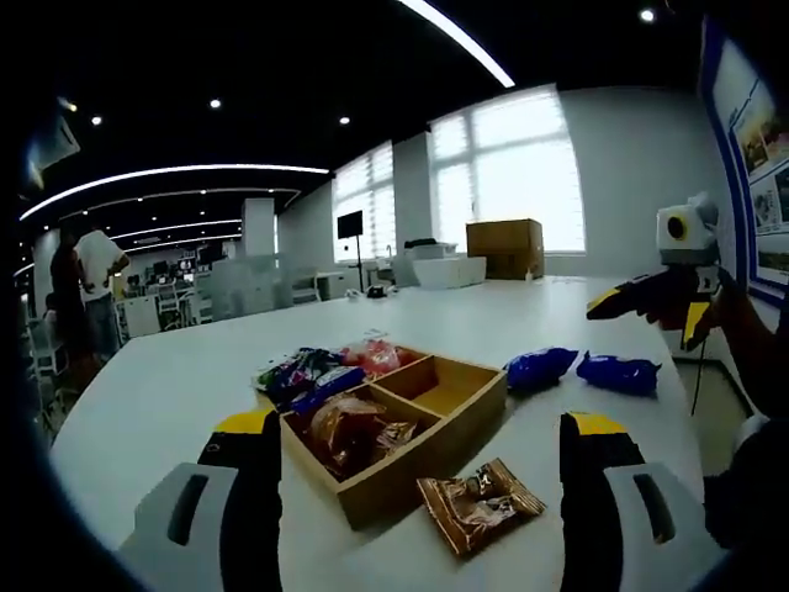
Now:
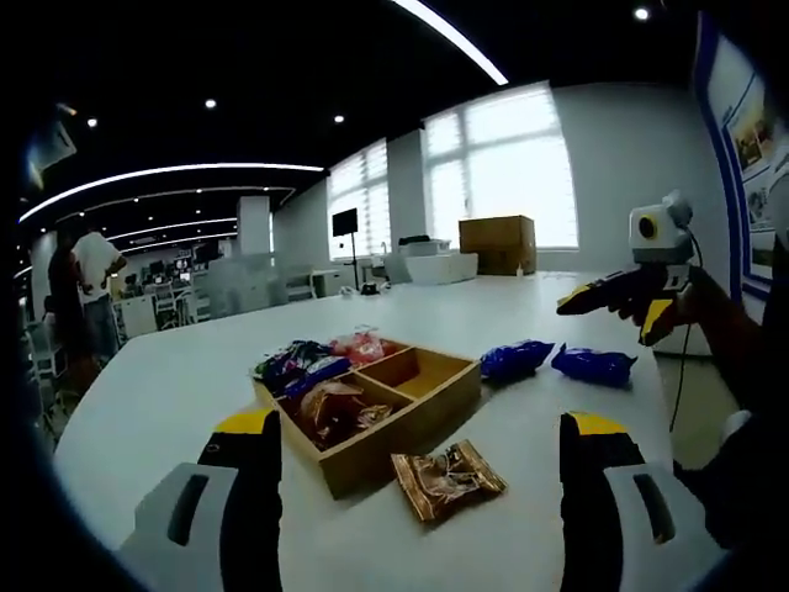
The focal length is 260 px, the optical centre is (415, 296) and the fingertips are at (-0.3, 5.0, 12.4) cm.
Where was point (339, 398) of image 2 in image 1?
[357, 418]
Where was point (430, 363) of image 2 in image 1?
[449, 372]
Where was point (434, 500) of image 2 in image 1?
[470, 529]
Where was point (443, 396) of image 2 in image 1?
[471, 411]
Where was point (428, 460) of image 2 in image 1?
[459, 484]
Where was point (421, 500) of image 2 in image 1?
[454, 530]
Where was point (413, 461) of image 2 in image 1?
[443, 487]
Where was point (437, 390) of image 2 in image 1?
[465, 405]
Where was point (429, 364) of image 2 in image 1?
[448, 373]
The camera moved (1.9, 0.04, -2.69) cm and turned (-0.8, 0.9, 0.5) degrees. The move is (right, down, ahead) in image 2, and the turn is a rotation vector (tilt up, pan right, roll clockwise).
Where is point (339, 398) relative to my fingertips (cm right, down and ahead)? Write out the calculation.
In image 1: (357, 418)
Lens distortion: small
With the camera's turn undone = (357, 418) rotated by (0.8, -0.9, -0.5) degrees = (354, 415)
Parallax in y = 415 − 398 = 17 px
Pixels from centre = 415 − 296 = 119 px
Depth = (focal length × move down − pixels from centre × move ahead) / parallax = (260 × 0.04 − 119 × (-2.69)) / 17 = (10.4 − (-320.11)) / 17 = 330.51 / 17 = 19.4 cm
Right of the camera ≈ -6.2 cm
Down from the camera ≈ 8.4 cm
Offset = (right, down, depth) − fingertips = (-6.2, 8.4, 19.4) − (-0.3, 5.0, 12.4) = (-5.9, 3.4, 7.0) cm
Is that point where the fingertips would close? no
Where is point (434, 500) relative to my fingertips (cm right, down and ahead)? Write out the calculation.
In image 1: (470, 529)
Lens distortion: too large to triangulate
Depth ≈ 13.1 cm
Right of the camera ≈ 1.3 cm
Down from the camera ≈ 13.4 cm
Offset = (right, down, depth) − fingertips = (1.3, 13.4, 13.1) − (-0.3, 5.0, 12.4) = (1.6, 8.4, 0.7) cm
Is that point where the fingertips would close? no
